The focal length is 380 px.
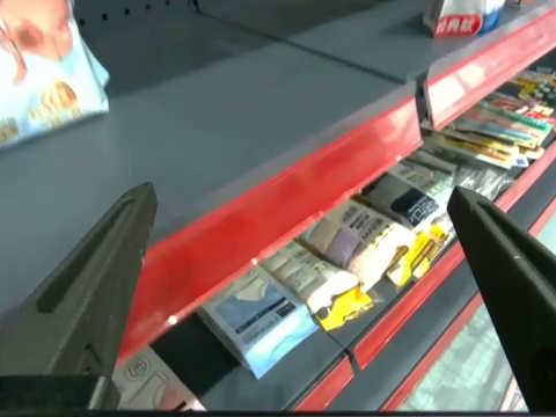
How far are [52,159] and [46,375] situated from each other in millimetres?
198

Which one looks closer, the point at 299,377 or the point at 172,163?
the point at 172,163

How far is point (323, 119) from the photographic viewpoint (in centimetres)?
24.6

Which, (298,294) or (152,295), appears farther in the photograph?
(298,294)

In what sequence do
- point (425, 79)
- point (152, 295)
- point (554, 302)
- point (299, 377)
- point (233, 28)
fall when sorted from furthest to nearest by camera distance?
point (299, 377)
point (233, 28)
point (425, 79)
point (152, 295)
point (554, 302)

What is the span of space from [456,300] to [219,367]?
0.755 meters

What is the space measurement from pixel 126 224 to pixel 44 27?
17.2 cm

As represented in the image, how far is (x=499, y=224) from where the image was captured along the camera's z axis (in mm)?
109

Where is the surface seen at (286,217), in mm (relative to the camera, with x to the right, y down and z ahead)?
(5, 5, 225)

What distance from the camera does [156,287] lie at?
180 millimetres

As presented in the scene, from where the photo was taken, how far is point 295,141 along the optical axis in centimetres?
22.9

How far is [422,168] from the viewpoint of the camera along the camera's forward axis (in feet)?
2.581

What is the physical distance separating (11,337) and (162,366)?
1.553 ft

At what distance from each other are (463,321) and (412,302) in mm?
465

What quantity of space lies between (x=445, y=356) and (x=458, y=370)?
0.044 meters

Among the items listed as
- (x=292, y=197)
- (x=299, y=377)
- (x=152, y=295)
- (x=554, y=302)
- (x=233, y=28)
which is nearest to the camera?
(x=554, y=302)

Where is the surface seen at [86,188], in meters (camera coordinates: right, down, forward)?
(-0.105, -0.011, 0.204)

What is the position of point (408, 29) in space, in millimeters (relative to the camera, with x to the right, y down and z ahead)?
(128, -176, 375)

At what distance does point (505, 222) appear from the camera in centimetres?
10.7

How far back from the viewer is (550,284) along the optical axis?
9.0 centimetres

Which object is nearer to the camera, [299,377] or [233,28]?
[233,28]

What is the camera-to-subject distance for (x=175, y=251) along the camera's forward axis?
0.600 feet

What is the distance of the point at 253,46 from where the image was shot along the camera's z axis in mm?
354
